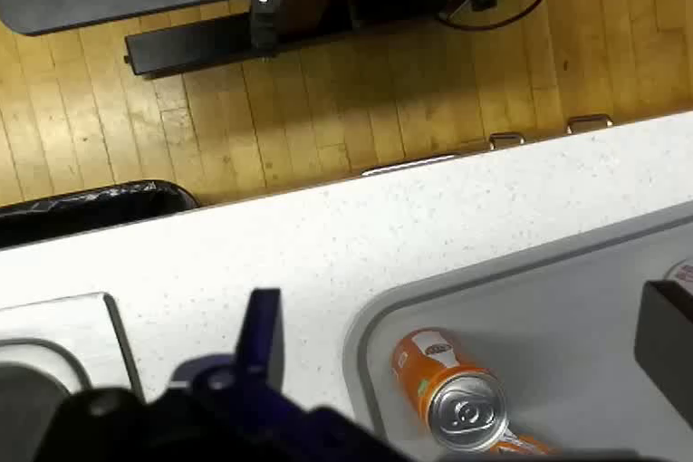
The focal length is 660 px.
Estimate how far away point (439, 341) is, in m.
0.473
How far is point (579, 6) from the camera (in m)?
1.379
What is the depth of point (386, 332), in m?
0.509
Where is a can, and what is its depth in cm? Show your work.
Pixel: (449, 386)
Endpoints: (417, 415), (481, 367)
Apparent span = √((481 - 417)² + (415 - 367)²) = 80 px
Physical span ≈ 5.1 cm
Distance from the camera = focal length × physical span / apparent span = 660 × 5.1 / 80 = 42.1 cm
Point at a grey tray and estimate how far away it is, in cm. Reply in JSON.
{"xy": [537, 306], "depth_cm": 52.1}
